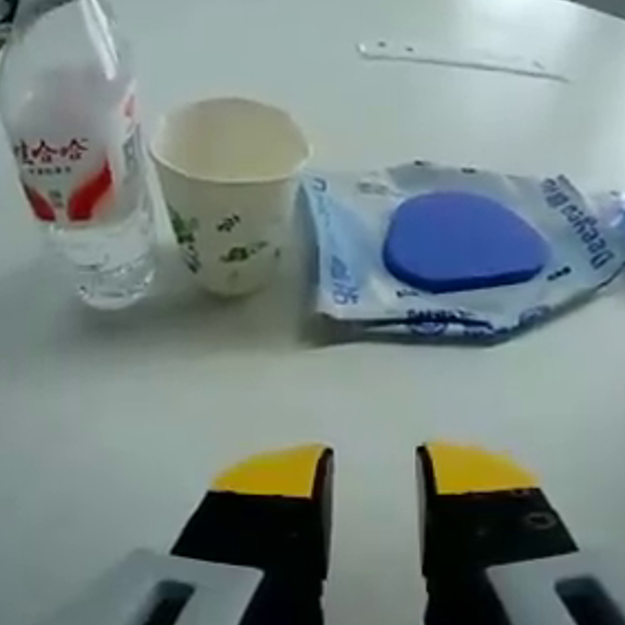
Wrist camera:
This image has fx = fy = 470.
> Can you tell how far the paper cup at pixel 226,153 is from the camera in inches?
8.7 in
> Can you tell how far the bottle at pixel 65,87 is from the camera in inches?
5.0 in
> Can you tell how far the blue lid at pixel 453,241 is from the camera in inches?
10.9 in
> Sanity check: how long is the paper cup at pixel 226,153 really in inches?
3.7 in
